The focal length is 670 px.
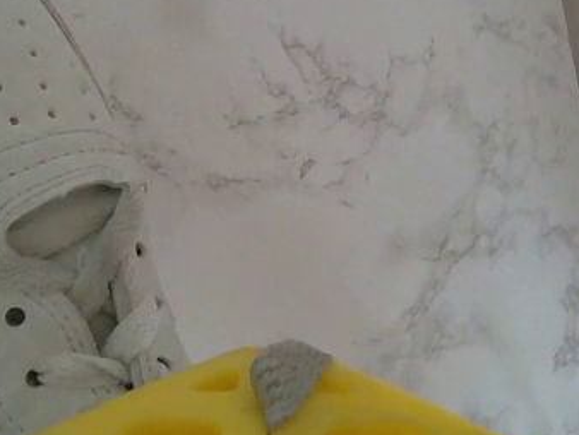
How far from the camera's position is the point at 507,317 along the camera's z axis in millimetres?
465

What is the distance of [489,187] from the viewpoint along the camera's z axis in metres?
0.458

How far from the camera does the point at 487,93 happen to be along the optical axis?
0.471 metres

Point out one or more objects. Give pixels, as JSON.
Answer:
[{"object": "thin white laces", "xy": [132, 331]}]

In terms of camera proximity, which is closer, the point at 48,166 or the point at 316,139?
the point at 48,166

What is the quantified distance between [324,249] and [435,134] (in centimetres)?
13.4

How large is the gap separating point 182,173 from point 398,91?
171mm

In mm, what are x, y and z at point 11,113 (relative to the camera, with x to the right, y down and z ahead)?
(-59, -22, 139)

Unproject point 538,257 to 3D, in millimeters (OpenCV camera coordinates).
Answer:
(188, 30, 516)

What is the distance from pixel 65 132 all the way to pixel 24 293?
0.036 meters

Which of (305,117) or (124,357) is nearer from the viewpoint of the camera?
(124,357)

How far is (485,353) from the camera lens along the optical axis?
0.436 metres

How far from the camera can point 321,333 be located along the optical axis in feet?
1.025

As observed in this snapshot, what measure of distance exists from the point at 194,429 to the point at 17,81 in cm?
10.0

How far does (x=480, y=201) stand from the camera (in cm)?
44.8

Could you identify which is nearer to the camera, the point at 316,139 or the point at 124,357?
the point at 124,357

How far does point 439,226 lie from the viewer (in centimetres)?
40.3

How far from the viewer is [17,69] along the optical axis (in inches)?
5.65
